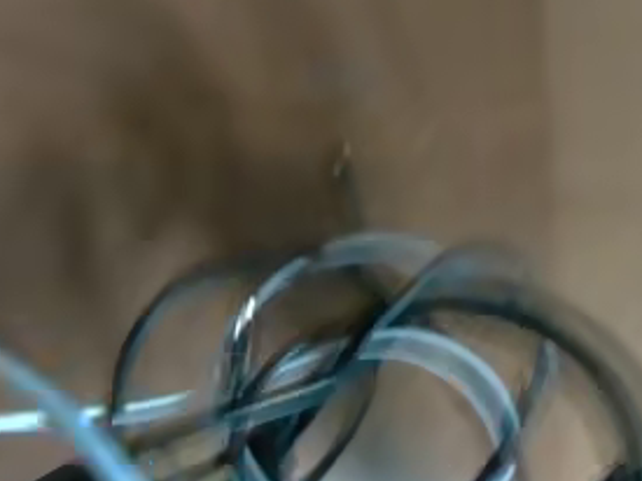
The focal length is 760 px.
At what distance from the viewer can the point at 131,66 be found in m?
0.341

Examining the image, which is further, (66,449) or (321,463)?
(321,463)

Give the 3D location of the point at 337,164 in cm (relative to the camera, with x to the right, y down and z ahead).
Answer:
(1.2, -4.8, 48.3)

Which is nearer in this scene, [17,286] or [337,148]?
[17,286]

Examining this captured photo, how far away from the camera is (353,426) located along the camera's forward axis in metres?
0.493

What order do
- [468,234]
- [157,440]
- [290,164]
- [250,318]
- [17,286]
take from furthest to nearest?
[468,234] → [290,164] → [250,318] → [157,440] → [17,286]

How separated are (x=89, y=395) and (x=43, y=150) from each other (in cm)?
9.8

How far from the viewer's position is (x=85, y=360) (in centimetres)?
32.1

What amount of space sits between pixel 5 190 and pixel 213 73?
128 millimetres

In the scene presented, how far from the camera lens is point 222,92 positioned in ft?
1.289

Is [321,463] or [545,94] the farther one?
[545,94]

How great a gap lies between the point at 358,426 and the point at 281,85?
223mm

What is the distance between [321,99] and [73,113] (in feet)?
0.600

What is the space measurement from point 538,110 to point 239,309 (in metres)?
0.584

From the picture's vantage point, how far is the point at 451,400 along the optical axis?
0.629m

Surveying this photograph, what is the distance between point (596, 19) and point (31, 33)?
719 millimetres

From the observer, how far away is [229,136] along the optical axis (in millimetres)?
396

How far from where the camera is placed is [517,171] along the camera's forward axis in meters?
0.793

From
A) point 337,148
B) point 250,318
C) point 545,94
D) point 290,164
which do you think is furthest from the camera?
point 545,94

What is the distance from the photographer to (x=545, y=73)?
882 mm

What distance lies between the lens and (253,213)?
41.2 cm

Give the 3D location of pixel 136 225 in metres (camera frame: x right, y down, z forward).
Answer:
(-0.077, -0.007, 0.344)

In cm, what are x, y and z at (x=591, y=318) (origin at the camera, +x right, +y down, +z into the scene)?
(31.9, 9.3, 85.7)
